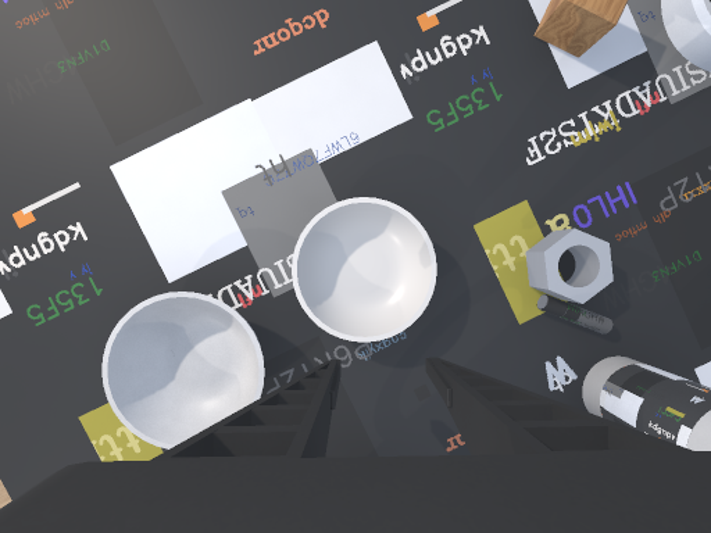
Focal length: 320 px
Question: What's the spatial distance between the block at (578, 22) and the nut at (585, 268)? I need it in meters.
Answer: 0.141 meters

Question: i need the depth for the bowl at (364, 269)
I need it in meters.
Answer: 0.204 meters

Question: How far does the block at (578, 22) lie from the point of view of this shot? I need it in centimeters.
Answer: 18.3 centimeters

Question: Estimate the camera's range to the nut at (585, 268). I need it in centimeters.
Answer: 20.0 centimeters

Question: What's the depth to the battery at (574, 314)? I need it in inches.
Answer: 7.9 inches

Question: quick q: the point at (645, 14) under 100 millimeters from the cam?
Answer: no

